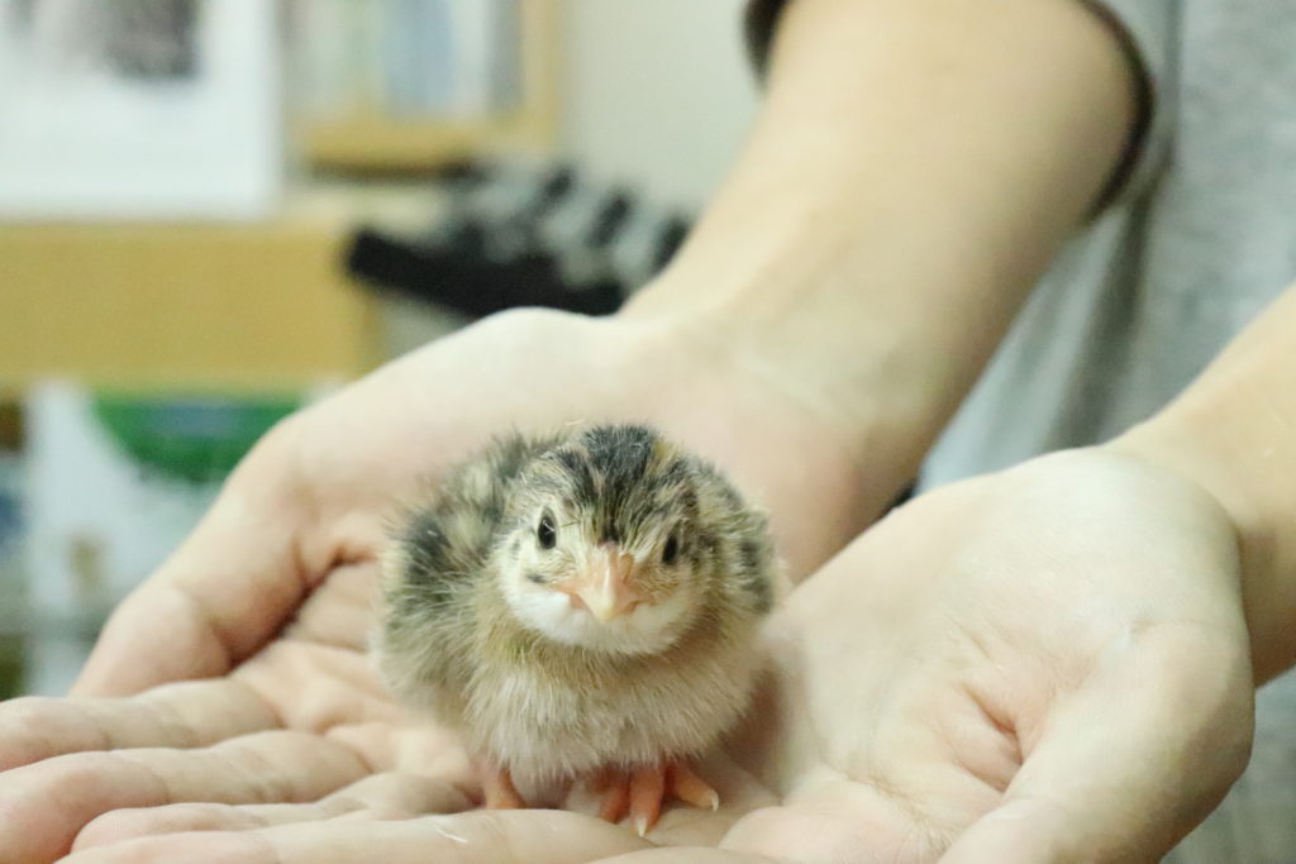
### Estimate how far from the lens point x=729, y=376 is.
It's roughly 29.7 centimeters from the lens.

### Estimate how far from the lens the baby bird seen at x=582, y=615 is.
It's roughly 23.6 centimeters from the lens.

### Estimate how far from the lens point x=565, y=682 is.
It's roughly 24.8 centimeters from the lens.

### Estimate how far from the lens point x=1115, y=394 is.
It's roughly 32.7 centimeters from the lens.

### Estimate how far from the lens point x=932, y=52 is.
It's roughly 32.3 centimeters from the lens.

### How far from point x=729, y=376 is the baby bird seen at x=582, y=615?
Approximately 7.0 centimeters.

